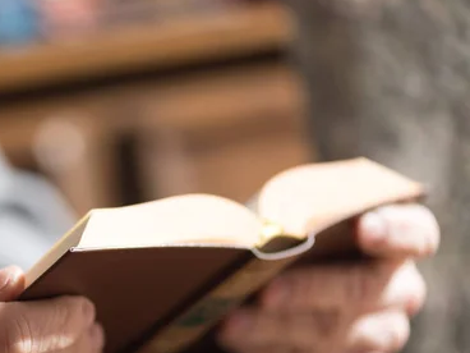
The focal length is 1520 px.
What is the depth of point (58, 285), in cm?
75.1
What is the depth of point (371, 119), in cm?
124.0
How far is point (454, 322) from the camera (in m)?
1.222
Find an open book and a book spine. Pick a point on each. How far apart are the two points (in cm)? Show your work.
Open book: pixel (203, 257), depth: about 77.5 cm
Book spine: pixel (194, 321), depth: about 86.3 cm
Gap in the image plane: about 3.7 cm
Depth gap = 86.3 - 77.5 = 8.8 cm
Total distance = sqrt(gap in the image plane^2 + depth gap^2) = sqrt(3.7^2 + 8.8^2) = 9.5 cm
